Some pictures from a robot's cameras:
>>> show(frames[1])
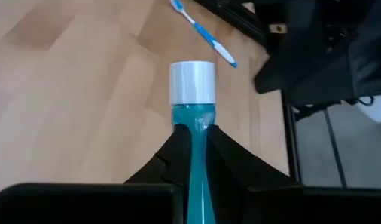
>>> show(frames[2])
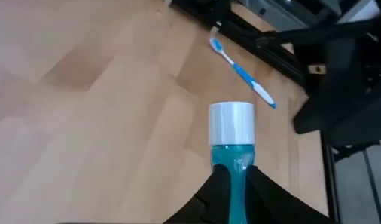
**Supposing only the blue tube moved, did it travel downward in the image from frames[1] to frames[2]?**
yes

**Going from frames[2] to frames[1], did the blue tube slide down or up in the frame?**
up

